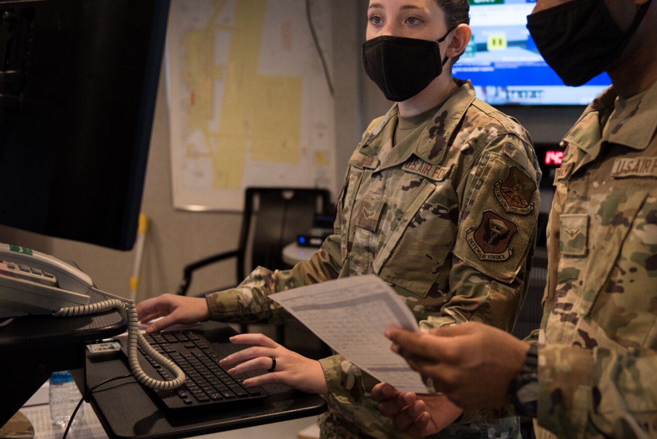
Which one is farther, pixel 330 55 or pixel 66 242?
pixel 66 242

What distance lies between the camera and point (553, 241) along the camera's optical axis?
108cm

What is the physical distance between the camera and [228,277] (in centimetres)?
437

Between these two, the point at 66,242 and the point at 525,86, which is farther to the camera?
the point at 66,242

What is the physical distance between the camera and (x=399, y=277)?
133 cm

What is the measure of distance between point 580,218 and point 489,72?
2.70 m

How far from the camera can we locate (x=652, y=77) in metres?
0.98

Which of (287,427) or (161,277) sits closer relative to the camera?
(287,427)

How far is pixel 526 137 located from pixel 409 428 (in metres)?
0.54

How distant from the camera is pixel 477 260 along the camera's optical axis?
3.97 ft

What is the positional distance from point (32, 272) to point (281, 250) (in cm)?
306

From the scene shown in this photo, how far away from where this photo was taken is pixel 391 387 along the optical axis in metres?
1.07

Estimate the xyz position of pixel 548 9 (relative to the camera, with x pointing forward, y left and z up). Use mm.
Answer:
(1014, -304, 289)

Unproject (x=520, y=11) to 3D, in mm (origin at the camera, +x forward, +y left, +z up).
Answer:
(3445, -898, 972)

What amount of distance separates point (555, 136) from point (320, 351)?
1.57 meters

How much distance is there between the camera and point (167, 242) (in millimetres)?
4512

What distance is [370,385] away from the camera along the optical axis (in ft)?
3.88

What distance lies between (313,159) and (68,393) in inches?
101

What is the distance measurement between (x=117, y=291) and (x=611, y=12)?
4190 mm

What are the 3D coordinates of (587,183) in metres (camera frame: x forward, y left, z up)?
(1.00, -0.35, 0.05)

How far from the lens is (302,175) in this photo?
4165 mm
